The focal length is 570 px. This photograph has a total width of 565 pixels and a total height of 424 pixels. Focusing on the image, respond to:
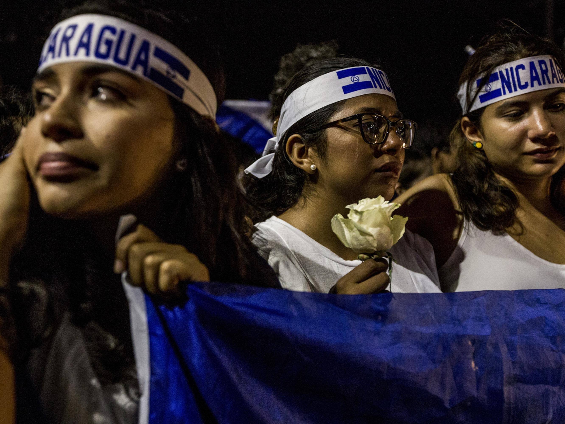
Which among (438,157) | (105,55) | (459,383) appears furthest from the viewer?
(438,157)

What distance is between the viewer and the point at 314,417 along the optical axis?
154 centimetres

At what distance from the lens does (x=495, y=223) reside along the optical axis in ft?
7.90

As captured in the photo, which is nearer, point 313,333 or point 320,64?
point 313,333

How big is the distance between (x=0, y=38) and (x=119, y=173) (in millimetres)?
3564

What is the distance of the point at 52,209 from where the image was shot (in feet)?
4.42

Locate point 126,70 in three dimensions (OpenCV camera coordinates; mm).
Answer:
(-375, -340, 1361)

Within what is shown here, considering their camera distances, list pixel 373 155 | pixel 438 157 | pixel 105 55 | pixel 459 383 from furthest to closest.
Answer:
pixel 438 157 > pixel 373 155 > pixel 459 383 > pixel 105 55

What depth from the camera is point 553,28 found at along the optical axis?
411 cm

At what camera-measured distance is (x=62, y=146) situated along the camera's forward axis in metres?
1.33

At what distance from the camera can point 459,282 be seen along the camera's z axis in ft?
7.58

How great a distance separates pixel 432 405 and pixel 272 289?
567 millimetres

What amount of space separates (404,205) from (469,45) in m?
1.26

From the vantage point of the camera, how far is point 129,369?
136 centimetres

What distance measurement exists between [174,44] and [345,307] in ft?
2.80

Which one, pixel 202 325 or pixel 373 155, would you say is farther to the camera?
pixel 373 155

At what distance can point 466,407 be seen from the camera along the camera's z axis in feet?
5.39

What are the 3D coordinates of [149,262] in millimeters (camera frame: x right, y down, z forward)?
(-326, 124, 1386)

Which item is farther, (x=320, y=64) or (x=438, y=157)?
(x=438, y=157)

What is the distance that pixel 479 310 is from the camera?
5.84 feet

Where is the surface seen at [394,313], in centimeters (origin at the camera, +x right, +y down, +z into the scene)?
(33, 30, 167)

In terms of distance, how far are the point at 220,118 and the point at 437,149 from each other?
169 centimetres

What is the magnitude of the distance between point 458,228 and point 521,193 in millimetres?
388
